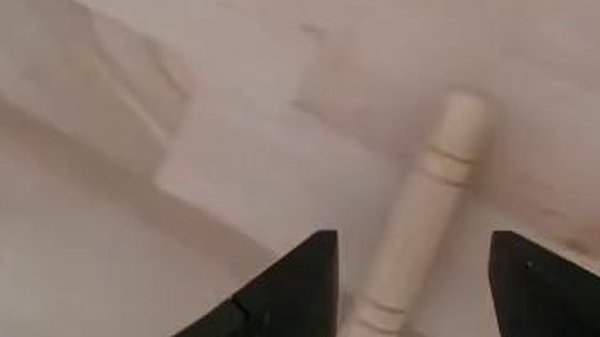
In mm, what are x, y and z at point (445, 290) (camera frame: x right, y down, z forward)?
(47, 40, 172)

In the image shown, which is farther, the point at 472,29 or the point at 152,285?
the point at 152,285

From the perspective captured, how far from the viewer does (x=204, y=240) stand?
0.649 ft

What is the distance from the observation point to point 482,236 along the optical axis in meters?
0.17

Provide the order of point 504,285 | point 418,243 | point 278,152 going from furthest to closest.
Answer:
point 278,152, point 418,243, point 504,285

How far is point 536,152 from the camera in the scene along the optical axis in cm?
16.4

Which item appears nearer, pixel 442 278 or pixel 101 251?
pixel 442 278

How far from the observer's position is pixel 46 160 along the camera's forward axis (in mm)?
217

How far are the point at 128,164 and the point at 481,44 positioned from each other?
131 millimetres

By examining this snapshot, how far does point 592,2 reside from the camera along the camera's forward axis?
0.523 ft

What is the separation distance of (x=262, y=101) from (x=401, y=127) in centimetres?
4.9

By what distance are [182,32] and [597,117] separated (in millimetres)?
143

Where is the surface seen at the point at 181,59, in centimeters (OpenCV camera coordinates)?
(-4.2, -3.9, 20.1)

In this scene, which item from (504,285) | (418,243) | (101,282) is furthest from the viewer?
(101,282)

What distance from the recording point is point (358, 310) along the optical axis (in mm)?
171

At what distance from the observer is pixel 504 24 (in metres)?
0.17

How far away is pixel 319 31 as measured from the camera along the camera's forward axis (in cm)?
18.6

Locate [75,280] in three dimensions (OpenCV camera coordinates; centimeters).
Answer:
(-8.2, 4.1, 21.3)

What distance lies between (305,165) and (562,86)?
3.42 inches

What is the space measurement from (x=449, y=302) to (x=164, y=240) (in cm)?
10.2

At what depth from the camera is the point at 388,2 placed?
17.9 cm

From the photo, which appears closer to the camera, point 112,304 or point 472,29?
point 472,29

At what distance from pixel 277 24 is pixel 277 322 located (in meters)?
0.14
